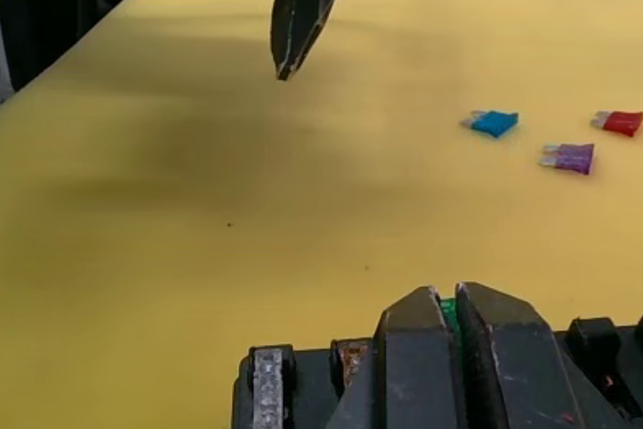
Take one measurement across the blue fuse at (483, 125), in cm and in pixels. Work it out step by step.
Real size ≈ 2.0 cm
Edge pixels: (463, 125), (514, 125)
Size in the image = 514 - 463 = 51 px
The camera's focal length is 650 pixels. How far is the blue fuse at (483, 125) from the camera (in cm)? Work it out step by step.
Distance = focal length * real size / size in the image = 650 * 2.0 / 51 = 25.5 cm
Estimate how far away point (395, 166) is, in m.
0.229
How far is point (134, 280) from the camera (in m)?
0.173
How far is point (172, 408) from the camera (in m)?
0.140
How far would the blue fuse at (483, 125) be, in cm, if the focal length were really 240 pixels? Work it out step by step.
Distance = focal length * real size / size in the image = 240 * 2.0 / 51 = 9.4 cm
